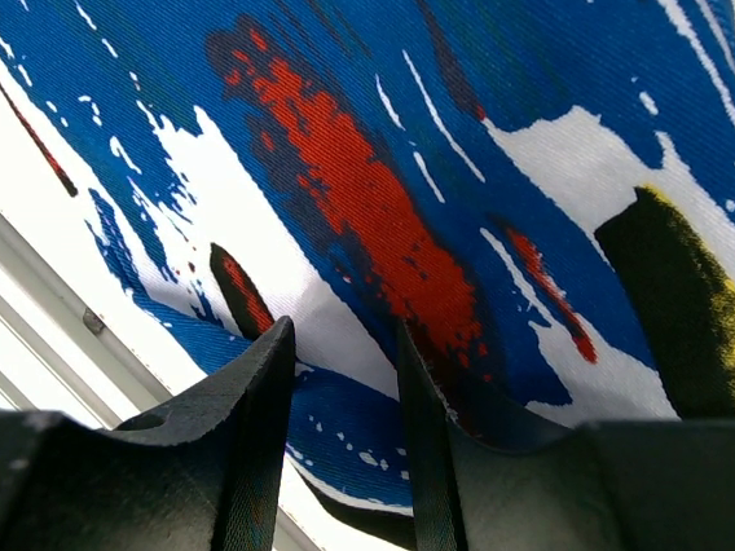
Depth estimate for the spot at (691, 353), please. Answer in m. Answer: 0.132
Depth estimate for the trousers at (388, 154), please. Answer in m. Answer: 0.135
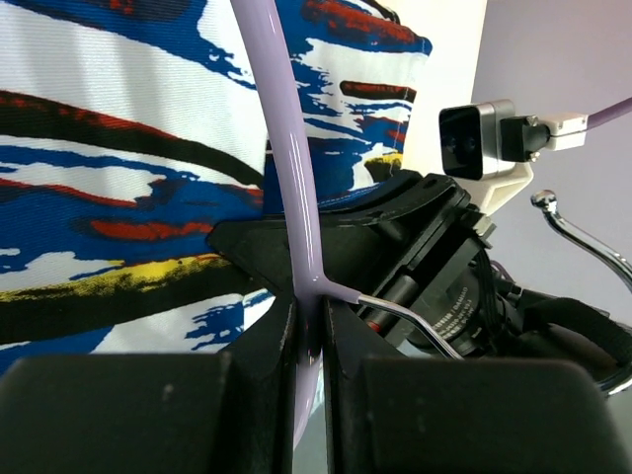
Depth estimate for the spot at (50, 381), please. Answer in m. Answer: 0.033
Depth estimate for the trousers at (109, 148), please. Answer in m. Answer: 0.130
